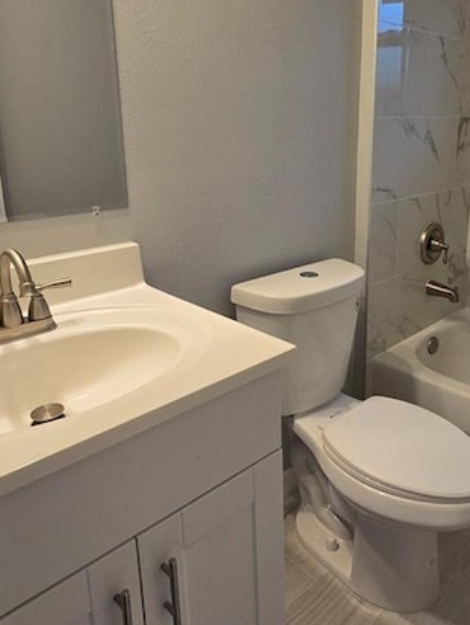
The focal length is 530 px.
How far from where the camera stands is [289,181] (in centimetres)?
151

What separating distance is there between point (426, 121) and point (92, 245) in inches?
49.4

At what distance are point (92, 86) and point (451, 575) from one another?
159 cm

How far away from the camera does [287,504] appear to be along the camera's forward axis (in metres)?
1.84

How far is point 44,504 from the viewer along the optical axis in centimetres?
72

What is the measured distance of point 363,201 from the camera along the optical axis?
1683 mm

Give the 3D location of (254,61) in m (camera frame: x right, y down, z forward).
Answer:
(0.06, -0.66, 1.31)

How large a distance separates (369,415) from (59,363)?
2.73 feet

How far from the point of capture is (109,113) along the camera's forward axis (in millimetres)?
1141

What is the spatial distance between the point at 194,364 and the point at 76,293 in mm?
420

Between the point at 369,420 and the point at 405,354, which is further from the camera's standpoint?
the point at 405,354

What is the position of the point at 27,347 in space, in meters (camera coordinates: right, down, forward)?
(-0.34, 0.05, 1.01)

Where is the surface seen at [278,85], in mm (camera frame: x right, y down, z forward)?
(125, -628, 1379)

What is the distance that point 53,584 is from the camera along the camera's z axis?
0.77 metres

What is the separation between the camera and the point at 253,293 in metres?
1.39

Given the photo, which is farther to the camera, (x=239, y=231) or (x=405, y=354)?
(x=405, y=354)

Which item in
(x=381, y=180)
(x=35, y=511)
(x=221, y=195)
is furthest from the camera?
(x=381, y=180)

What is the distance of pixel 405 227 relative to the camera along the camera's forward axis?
6.02ft

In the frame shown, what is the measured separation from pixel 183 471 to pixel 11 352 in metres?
0.38

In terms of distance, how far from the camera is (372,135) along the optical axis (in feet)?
5.19

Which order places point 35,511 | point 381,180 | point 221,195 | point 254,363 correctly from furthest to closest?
point 381,180, point 221,195, point 254,363, point 35,511

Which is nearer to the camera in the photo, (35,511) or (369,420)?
(35,511)

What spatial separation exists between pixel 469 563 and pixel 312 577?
0.47 m
